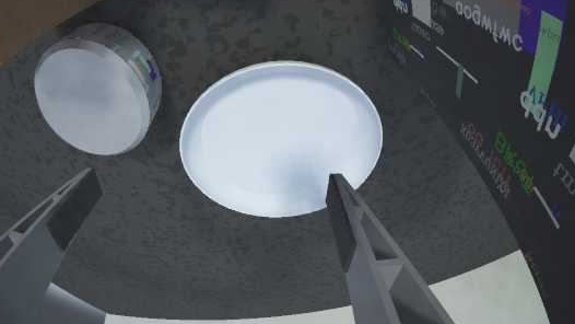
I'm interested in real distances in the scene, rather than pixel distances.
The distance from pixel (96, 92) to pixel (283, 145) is 5in.
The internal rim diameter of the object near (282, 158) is 6in.
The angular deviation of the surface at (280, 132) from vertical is 90 degrees.
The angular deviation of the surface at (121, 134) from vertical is 90 degrees.
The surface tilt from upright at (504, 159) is 0 degrees.
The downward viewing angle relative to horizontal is 45 degrees.
